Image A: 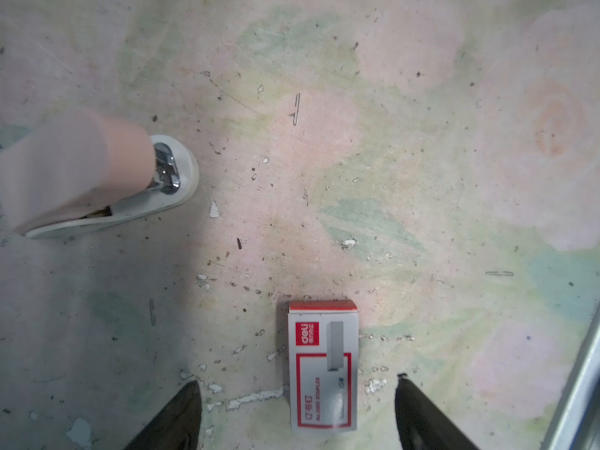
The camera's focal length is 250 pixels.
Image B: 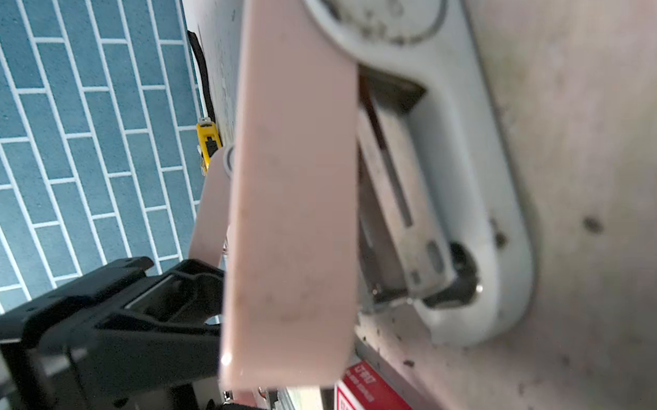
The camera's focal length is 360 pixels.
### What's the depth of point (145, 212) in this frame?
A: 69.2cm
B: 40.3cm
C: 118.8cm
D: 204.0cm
A

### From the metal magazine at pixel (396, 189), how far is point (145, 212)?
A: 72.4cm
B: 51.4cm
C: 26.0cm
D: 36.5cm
A

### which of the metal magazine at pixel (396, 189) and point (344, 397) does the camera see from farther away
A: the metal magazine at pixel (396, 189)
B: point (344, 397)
B

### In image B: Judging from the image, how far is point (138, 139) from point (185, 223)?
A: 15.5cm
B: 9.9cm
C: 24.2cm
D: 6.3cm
A

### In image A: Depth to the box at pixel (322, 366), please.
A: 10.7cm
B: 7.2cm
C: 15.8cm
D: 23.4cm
A

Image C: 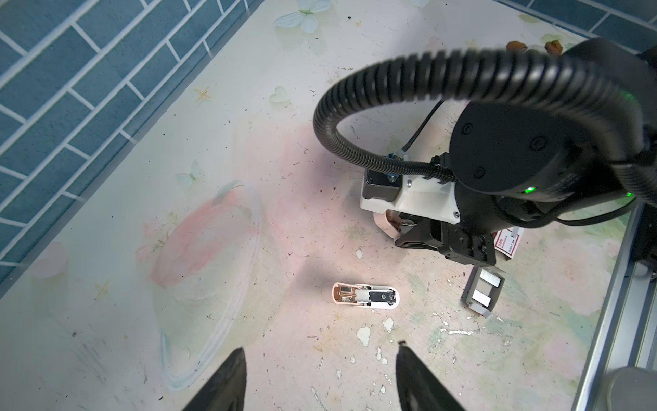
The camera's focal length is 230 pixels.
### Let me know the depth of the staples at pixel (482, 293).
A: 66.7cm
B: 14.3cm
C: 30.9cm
C

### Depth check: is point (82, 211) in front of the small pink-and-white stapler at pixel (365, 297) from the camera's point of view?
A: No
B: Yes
A

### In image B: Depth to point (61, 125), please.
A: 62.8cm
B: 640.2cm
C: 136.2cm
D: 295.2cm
A

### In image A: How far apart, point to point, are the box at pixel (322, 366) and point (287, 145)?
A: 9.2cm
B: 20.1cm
A

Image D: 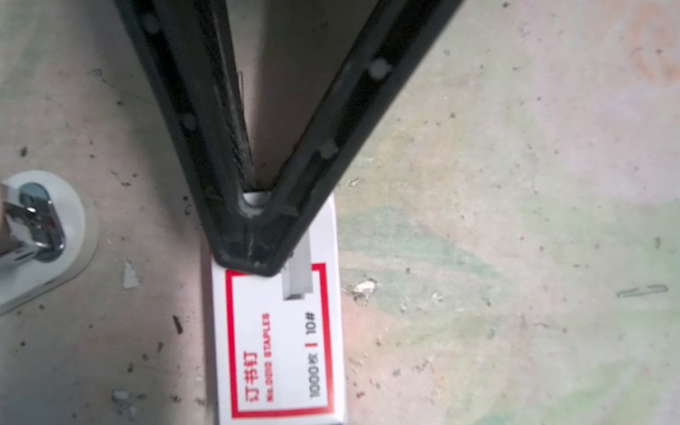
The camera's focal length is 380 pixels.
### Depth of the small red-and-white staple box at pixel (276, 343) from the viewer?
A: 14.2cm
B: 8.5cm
B

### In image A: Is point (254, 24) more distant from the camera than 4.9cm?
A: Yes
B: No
A

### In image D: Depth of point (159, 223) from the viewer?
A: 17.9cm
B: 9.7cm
B

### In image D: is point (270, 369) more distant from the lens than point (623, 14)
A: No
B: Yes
A

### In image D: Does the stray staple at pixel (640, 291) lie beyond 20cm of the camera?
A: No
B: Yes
A

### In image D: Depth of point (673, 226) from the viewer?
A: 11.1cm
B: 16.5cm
A

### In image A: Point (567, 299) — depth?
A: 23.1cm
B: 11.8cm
B

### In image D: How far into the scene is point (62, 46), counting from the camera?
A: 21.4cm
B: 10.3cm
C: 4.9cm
B

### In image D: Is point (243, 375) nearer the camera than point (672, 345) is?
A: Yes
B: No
A

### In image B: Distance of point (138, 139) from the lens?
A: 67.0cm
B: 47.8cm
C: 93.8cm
A

